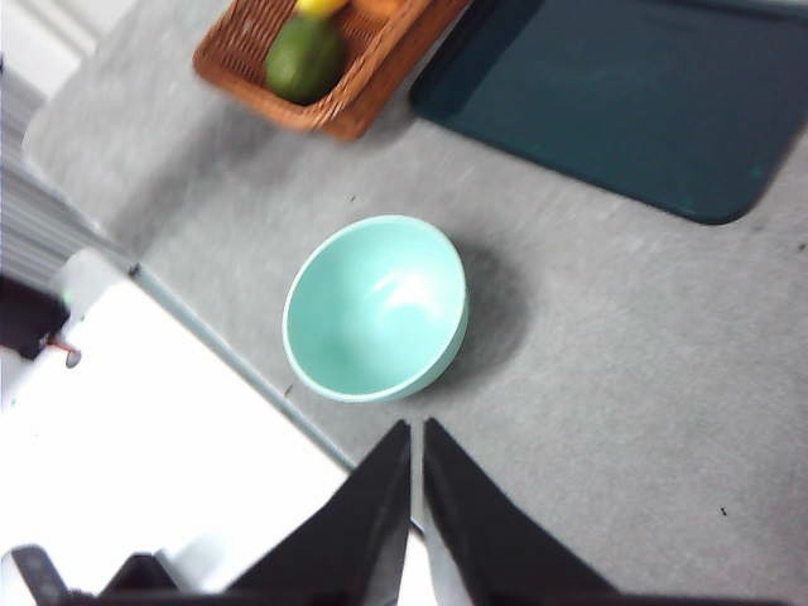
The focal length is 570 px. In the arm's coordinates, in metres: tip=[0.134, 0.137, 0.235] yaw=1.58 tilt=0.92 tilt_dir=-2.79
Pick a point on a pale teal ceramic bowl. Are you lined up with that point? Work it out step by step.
Pale teal ceramic bowl: at (375, 307)
Spot straight below the gripper: (580, 534)
Gap right in the picture ≈ -0.120 m
Gap up in the picture ≈ 0.149 m
Picture right, in the arm's axes = (cos(yaw), sin(yaw)) = (cos(1.58), sin(1.58)) = (-0.009, 1.000)
Picture up, in the arm's axes = (-sin(yaw), cos(yaw)) = (-1.000, -0.009)
Move = gap right × picture right + gap up × picture up = -0.120 × (-0.009, 1.000) + 0.149 × (-1.000, -0.009) = (-0.148, -0.121) m
Target = tip + move = (0.134, 0.137) + (-0.148, -0.121) = (-0.014, 0.016) m
Distance to move = √((-0.148)² + (-0.121)²) = 0.191 m
Lined up (within 0.02 m)? 0.191 ≥ 0.02, so no
